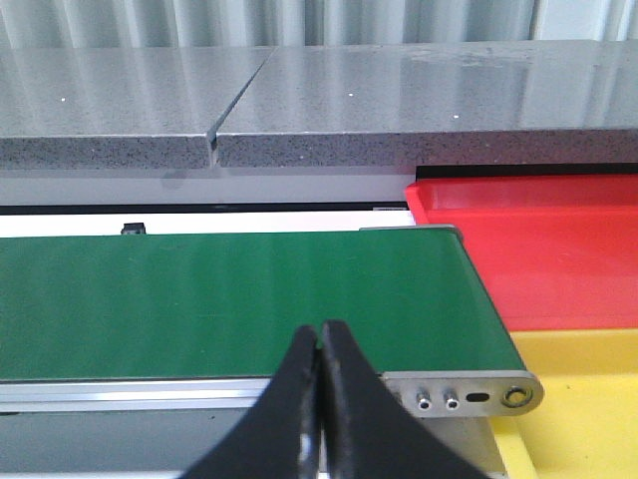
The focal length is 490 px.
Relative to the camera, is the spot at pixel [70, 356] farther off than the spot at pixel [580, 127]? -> No
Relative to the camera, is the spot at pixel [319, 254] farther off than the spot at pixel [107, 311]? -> Yes
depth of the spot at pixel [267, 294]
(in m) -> 0.313 meters
